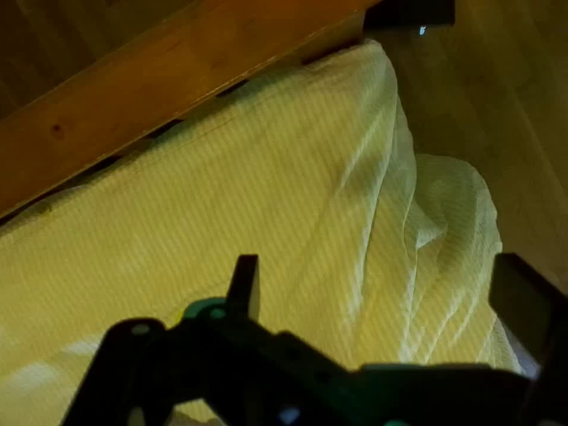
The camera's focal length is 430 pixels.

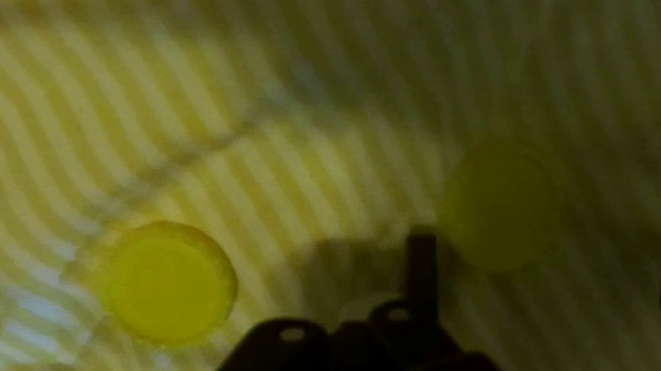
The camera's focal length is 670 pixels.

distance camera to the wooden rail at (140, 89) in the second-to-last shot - 36 cm
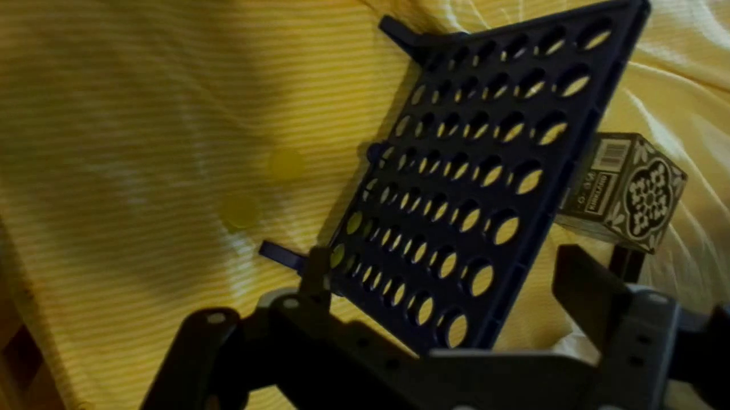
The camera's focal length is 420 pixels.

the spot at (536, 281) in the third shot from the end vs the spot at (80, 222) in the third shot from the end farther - the spot at (80, 222) in the third shot from the end
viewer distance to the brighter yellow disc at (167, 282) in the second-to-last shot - 17 cm
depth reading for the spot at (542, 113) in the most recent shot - 27 cm
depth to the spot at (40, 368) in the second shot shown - 19 cm
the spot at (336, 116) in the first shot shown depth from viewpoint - 43 cm
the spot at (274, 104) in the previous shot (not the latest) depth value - 16 cm
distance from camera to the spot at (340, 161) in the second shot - 16 cm
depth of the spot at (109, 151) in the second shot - 16 cm
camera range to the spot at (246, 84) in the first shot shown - 45 cm
